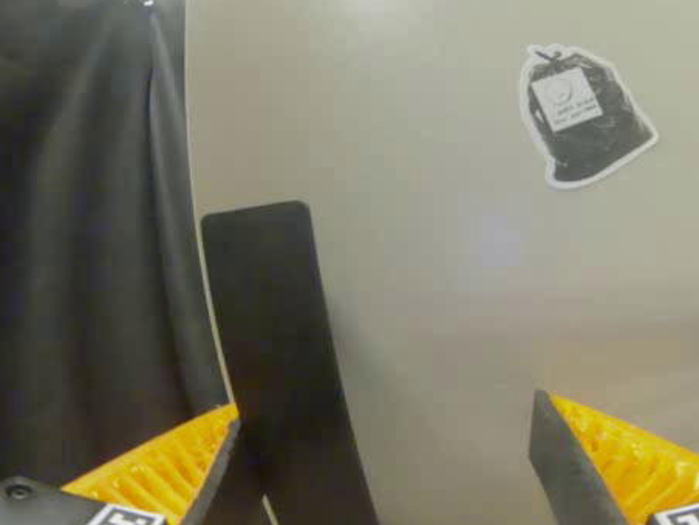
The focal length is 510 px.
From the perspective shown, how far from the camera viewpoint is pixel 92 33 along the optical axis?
30.94 inches

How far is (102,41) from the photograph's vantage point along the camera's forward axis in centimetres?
81.2

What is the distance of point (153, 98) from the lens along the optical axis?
0.916 metres

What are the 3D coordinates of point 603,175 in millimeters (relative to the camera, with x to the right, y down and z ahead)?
(80, -30, 143)

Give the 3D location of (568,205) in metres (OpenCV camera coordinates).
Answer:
(0.067, -0.019, 0.146)

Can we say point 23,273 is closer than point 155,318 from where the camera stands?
Yes

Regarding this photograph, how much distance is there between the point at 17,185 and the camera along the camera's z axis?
653mm

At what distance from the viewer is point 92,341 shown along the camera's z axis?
2.452 feet

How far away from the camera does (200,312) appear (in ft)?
2.862

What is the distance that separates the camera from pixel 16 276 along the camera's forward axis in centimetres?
63.9

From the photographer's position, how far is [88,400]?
713 mm

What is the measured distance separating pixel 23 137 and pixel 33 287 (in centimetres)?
26.3

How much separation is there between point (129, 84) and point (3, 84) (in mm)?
308

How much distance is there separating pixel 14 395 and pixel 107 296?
0.266 metres

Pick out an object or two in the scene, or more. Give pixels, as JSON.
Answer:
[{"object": "long black handle", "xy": [293, 397]}, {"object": "dark bag-shaped sticker", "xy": [582, 115]}]

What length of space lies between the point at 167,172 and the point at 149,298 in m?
0.265

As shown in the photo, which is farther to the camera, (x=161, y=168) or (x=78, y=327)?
(x=161, y=168)
